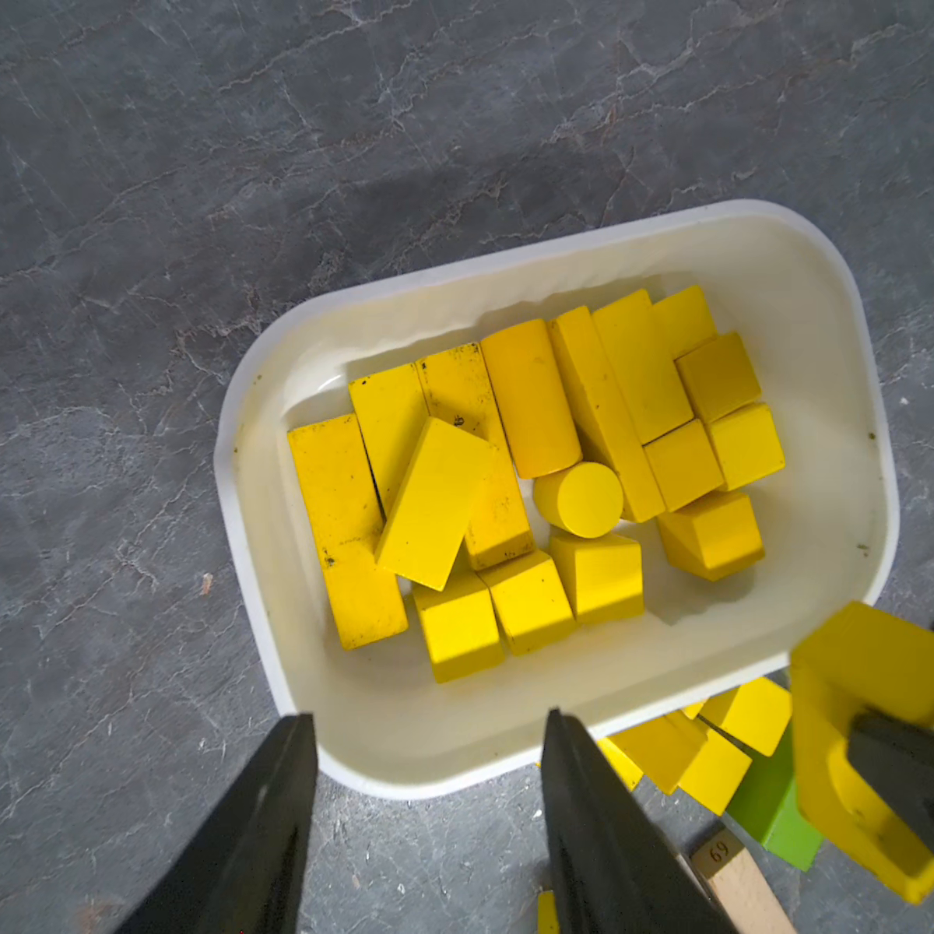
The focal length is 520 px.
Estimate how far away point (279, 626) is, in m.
0.176
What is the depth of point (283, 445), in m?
0.222
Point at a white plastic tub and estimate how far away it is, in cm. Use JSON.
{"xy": [415, 737], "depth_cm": 19.6}
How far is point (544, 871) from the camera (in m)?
0.252
